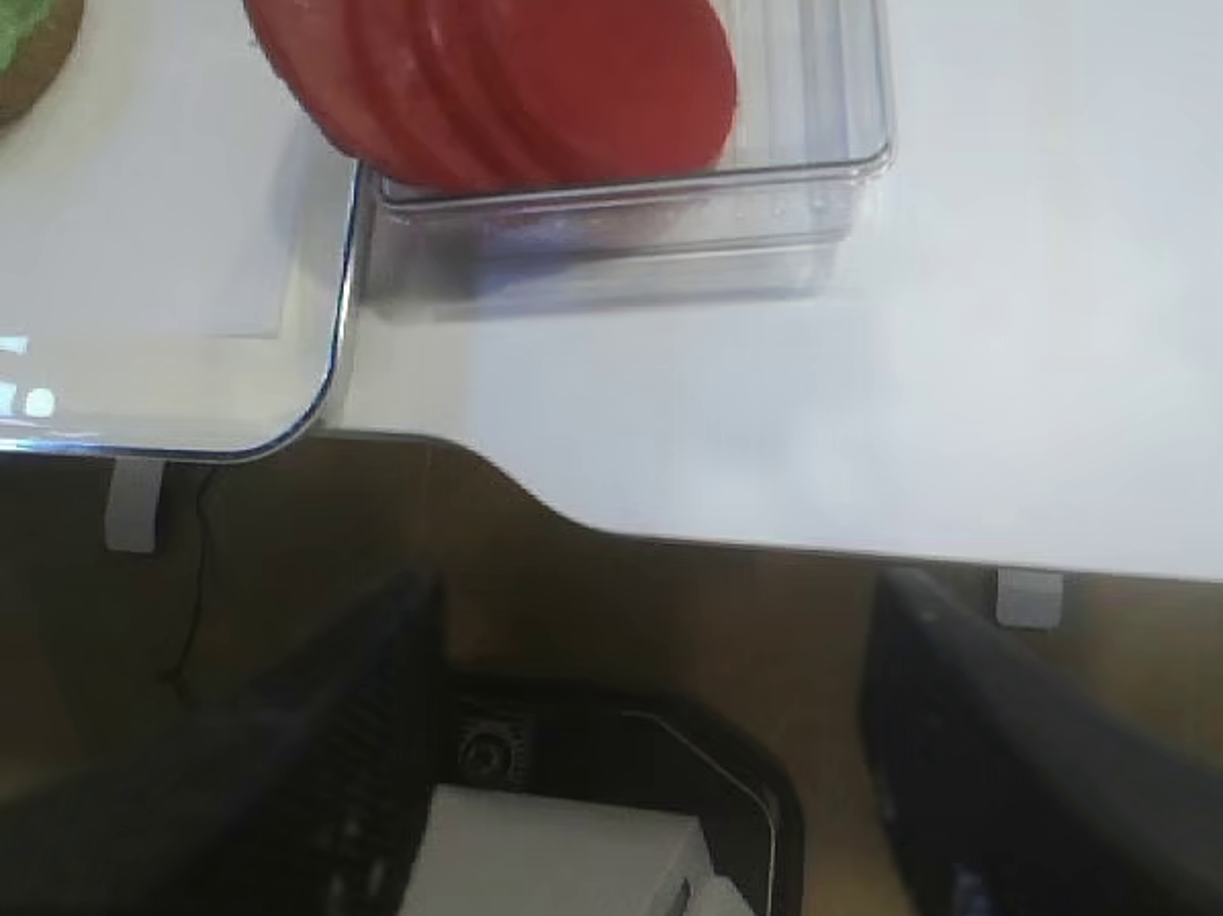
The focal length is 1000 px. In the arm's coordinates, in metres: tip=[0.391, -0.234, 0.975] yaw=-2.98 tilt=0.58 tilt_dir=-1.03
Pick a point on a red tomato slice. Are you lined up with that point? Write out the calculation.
Red tomato slice: pixel (616, 70)
Going straight down, the gripper lands at: (780, 618)
Gap right in the picture ~ -0.038 m
Gap up in the picture ~ 0.143 m
Picture right, in the arm's axes = (cos(yaw), sin(yaw)) = (cos(-2.98), sin(-2.98)) = (-0.987, -0.161)
Picture up, in the arm's axes = (-sin(yaw), cos(yaw)) = (0.161, -0.987)
Move = gap right * picture right + gap up * picture up = -0.038 * (-0.987, -0.161) + 0.143 * (0.161, -0.987) = (0.061, -0.135) m
New position = tip + move = (0.391, -0.234) + (0.061, -0.135) = (0.452, -0.369) m
Length of the move = sqrt(0.061**2 + (-0.135)**2) = 0.148 m
Lined up (within 0.02 m)? 0.148 >= 0.02, so no
